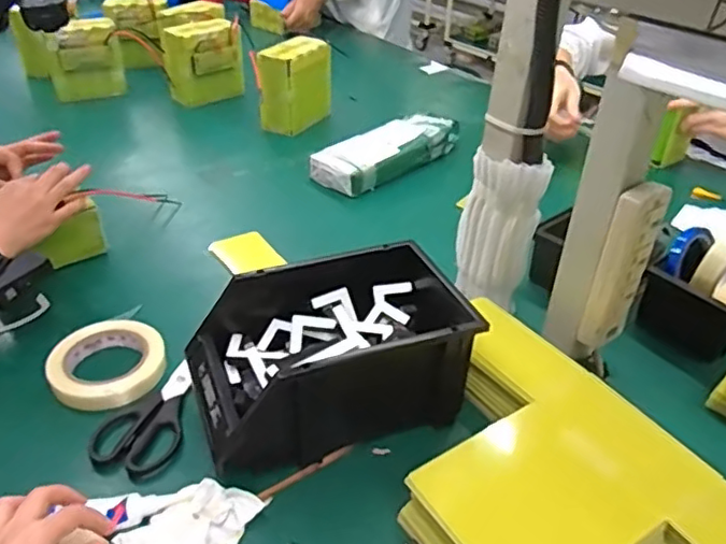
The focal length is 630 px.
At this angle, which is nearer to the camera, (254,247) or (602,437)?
(602,437)

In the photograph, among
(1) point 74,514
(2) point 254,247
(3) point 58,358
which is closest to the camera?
(1) point 74,514

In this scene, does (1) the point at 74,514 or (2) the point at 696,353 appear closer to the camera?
(1) the point at 74,514

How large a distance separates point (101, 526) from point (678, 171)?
1.045 m

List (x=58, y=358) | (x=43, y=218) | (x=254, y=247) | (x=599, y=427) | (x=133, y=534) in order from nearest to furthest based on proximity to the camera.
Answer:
(x=133, y=534), (x=599, y=427), (x=58, y=358), (x=43, y=218), (x=254, y=247)

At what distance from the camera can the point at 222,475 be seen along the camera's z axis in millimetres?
530

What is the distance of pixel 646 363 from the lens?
69.8cm

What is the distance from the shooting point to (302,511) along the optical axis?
53.8 cm

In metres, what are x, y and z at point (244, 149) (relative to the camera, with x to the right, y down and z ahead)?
(-0.219, -0.225, 1.159)

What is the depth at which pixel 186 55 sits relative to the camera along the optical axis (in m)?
1.249

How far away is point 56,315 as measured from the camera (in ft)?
2.428

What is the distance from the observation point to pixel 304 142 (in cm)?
120.5

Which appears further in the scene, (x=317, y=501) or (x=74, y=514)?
(x=317, y=501)

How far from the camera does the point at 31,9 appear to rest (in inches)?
25.90

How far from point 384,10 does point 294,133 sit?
76.0cm

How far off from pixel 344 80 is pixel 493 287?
2.741 ft

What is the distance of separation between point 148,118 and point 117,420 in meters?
0.865

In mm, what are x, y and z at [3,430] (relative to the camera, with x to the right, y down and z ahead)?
(-338, 149, 584)

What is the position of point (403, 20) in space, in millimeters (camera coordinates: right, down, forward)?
(128, -793, 2000)

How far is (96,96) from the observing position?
135.9 cm

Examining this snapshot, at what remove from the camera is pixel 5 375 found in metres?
0.648

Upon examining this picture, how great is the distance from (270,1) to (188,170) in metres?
0.898

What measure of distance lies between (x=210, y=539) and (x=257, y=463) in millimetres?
84
